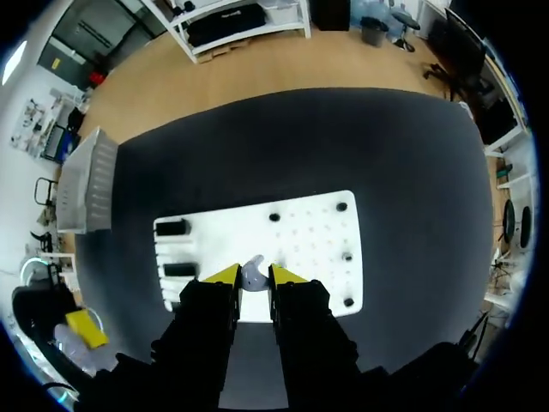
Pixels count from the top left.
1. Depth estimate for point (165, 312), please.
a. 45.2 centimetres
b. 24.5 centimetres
b.
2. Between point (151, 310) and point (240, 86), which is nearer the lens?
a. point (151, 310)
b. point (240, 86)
a.
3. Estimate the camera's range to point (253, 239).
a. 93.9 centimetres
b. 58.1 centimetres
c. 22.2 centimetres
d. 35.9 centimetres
c.
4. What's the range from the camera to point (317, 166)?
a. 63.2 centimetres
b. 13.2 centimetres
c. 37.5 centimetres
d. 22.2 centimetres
d.
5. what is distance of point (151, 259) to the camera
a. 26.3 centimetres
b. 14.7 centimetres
a.
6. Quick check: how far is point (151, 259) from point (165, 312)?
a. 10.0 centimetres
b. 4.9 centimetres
a.
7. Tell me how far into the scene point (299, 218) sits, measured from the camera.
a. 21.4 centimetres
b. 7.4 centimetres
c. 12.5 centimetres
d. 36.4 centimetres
a.
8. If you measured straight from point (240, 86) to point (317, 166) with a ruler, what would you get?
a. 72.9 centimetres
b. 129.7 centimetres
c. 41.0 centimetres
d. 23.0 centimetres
b.
